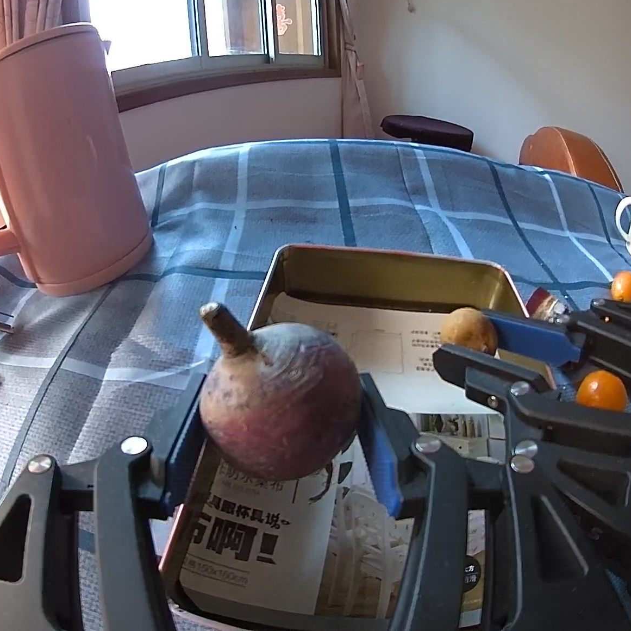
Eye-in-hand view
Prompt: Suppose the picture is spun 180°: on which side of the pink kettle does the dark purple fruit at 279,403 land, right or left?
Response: left

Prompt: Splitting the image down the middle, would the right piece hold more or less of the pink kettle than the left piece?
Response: less

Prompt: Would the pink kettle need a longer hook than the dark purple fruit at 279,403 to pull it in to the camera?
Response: yes

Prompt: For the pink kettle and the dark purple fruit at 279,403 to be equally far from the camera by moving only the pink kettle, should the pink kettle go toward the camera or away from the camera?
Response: toward the camera

